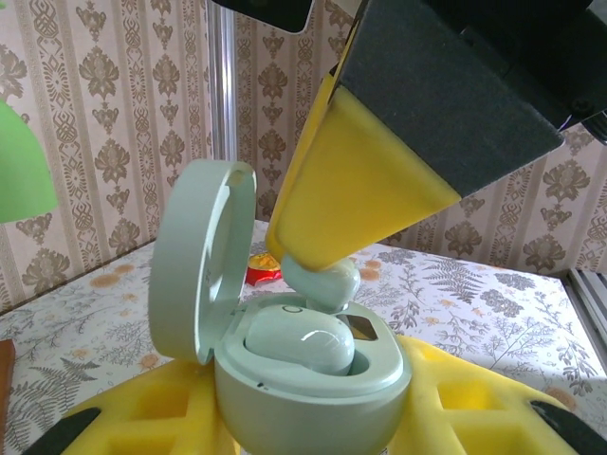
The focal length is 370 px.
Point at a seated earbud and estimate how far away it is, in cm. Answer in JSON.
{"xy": [302, 343], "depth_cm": 6.6}
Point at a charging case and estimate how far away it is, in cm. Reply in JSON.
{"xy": [313, 389], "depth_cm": 5.8}
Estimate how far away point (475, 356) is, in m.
0.436
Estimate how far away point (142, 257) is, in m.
0.635
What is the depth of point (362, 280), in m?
0.597
